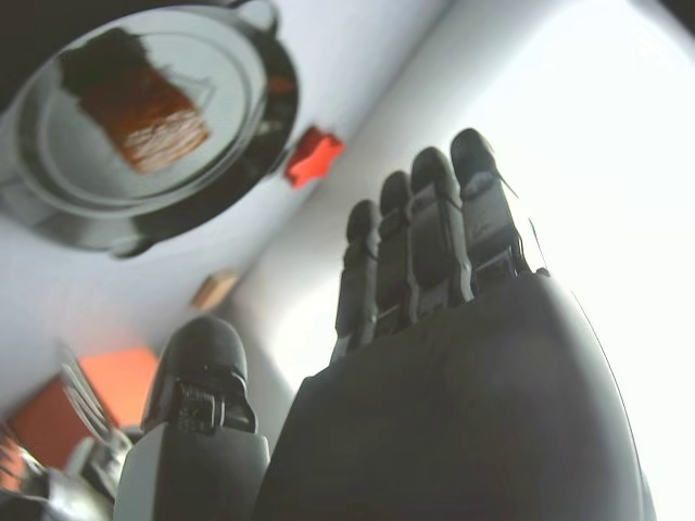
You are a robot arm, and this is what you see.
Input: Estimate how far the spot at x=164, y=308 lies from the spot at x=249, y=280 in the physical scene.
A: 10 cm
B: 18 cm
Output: A
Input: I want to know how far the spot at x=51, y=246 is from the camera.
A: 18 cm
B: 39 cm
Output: A
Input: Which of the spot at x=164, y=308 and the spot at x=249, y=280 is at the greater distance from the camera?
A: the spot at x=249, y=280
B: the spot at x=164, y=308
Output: A
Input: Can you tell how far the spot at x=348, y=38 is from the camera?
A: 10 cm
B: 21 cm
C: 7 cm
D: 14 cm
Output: B
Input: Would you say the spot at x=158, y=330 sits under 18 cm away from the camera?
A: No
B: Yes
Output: A
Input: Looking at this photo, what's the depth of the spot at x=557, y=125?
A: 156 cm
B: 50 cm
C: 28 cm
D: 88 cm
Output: C
